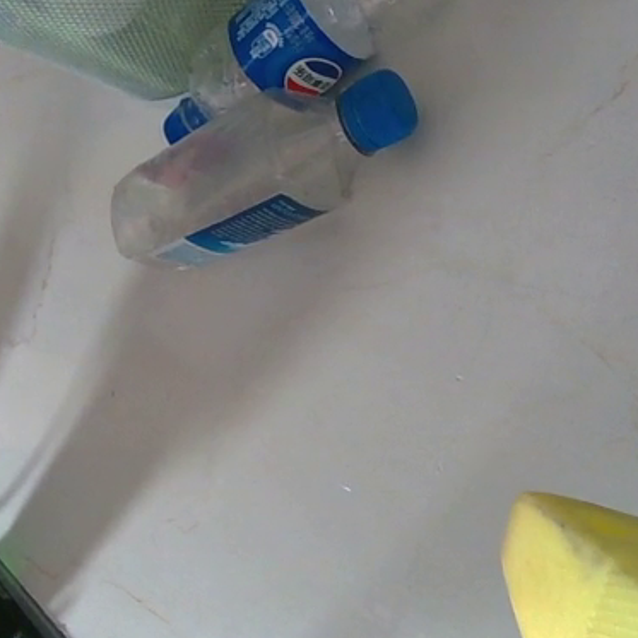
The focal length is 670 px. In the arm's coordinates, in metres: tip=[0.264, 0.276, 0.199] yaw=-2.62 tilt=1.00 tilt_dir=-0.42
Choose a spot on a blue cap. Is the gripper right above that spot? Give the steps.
Blue cap: pixel (378, 112)
Where the gripper would land: (605, 498)
Gap right in the image ≈ -0.053 m
Gap up in the image ≈ 0.149 m
Image right, in the arm's axes = (cos(yaw), sin(yaw)) = (cos(-2.62), sin(-2.62)) = (-0.867, -0.498)
Image up, in the arm's axes = (-sin(yaw), cos(yaw)) = (0.498, -0.867)
Move = gap right × image right + gap up × image up = -0.053 × (-0.867, -0.498) + 0.149 × (0.498, -0.867) = (0.120, -0.103) m
Goal = tip + move = (0.264, 0.276) + (0.120, -0.103) = (0.384, 0.173) m
Distance to move = √(0.120² + (-0.103)²) = 0.158 m
Lined up (within 0.02 m)? 0.158 ≥ 0.02, so no
